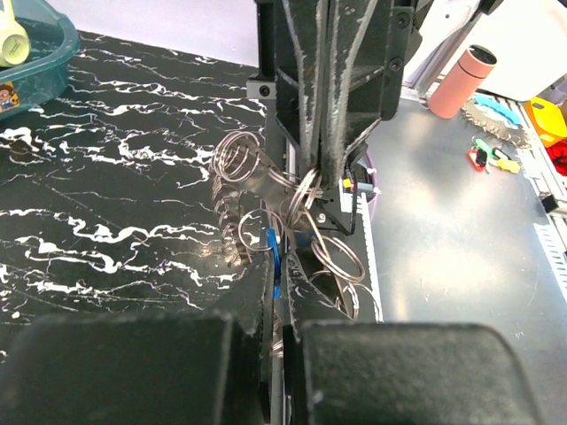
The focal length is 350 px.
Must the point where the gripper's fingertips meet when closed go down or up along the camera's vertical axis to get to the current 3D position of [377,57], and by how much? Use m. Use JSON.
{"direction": "up", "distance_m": 0.090}

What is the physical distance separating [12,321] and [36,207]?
142 millimetres

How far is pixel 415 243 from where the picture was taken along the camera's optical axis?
0.541 meters

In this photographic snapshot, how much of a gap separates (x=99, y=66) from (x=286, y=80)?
555 mm

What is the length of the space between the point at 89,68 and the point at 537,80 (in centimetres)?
94.8

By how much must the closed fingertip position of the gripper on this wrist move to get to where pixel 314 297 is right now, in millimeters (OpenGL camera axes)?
(10, -3, 57)

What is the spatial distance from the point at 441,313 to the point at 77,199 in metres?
0.518

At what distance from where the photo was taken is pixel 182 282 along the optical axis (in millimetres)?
423

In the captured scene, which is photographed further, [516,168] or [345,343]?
[516,168]

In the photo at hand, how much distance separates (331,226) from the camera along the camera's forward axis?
1.667ft

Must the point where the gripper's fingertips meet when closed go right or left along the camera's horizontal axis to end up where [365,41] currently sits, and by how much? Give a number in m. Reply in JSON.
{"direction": "right", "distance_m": 0.037}

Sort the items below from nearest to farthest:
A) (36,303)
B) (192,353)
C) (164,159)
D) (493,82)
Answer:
(192,353), (36,303), (164,159), (493,82)

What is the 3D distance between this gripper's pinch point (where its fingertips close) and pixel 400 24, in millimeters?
118

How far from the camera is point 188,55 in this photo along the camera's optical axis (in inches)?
25.42

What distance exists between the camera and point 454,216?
0.592 m

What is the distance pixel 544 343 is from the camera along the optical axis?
502 mm

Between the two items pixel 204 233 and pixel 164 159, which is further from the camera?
pixel 164 159

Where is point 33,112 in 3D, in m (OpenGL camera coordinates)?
(-0.367, 0.152, -0.499)

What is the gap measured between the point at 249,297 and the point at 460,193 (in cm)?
63.0

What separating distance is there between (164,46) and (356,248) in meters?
0.513

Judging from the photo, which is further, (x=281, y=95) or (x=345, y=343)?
(x=281, y=95)

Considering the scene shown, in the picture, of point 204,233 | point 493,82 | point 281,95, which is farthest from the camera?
point 493,82

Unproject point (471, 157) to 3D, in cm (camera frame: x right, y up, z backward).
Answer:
(37.2, 11.6, -68.2)

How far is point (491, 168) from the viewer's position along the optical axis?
68.5cm

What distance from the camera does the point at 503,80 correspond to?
2.614 feet

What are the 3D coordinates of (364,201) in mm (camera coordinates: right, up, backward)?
(129, 23, -559)

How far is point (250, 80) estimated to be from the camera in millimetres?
188
